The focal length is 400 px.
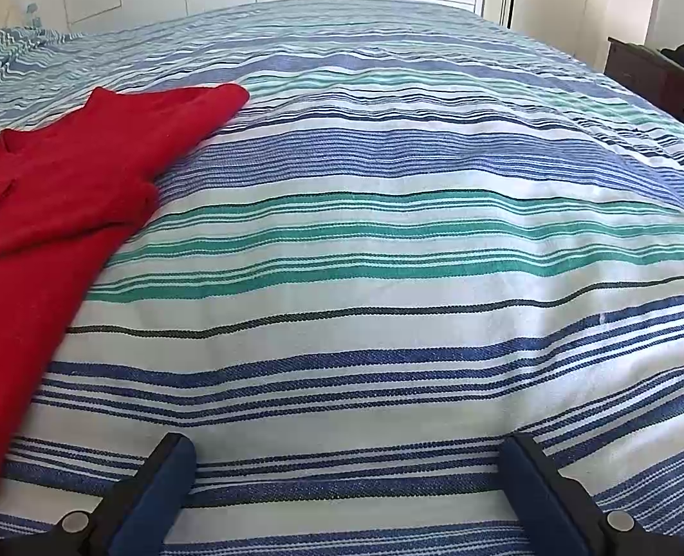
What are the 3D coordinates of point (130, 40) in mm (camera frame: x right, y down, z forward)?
(-623, -735, 911)

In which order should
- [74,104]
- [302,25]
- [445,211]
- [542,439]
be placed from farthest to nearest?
[302,25]
[74,104]
[445,211]
[542,439]

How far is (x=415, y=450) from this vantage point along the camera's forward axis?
0.092 metres

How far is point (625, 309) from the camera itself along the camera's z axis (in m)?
0.116

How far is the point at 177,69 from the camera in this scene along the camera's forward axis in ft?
1.256

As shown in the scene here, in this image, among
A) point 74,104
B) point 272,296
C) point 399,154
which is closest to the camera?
point 272,296

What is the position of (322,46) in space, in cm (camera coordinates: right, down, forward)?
(-2.3, -27.8, 41.6)

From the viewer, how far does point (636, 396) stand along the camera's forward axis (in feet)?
0.311

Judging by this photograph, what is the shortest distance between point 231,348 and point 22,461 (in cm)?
7.9

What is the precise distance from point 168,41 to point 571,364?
86.9cm

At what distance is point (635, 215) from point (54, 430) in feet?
0.856

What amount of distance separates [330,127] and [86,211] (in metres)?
0.134

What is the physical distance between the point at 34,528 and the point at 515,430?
0.138 metres

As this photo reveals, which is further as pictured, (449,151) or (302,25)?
(302,25)

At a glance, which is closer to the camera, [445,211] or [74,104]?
[445,211]

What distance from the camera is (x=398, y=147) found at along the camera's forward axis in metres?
0.197

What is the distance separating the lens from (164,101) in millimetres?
267

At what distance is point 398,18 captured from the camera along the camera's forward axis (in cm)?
68.7

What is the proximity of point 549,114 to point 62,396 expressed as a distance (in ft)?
1.089

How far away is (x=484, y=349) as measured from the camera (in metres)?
0.111

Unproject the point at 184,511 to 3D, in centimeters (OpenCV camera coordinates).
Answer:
(-3.9, 5.6, 8.0)

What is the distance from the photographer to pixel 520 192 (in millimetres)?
169

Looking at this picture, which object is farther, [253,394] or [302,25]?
[302,25]
